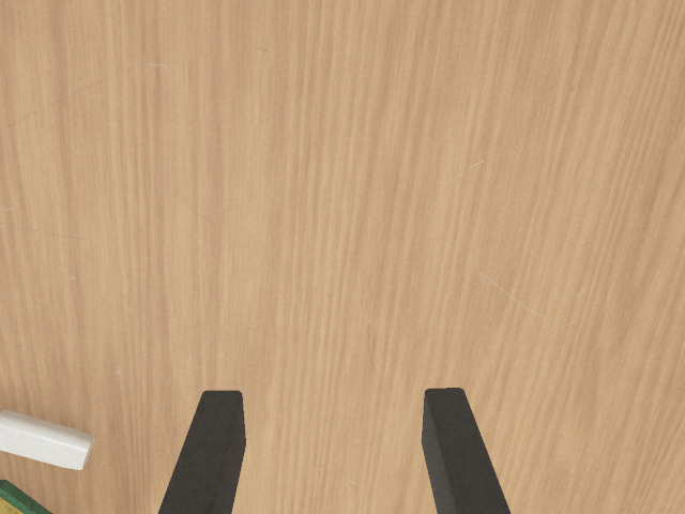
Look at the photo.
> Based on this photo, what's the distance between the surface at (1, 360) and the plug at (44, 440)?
about 0.031m
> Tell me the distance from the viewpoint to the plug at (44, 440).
about 0.190m
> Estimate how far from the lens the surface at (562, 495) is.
about 0.221m
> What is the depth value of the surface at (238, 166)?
about 0.166m
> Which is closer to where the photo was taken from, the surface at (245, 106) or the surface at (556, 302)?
the surface at (245, 106)
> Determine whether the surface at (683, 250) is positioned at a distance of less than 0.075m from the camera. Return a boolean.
false
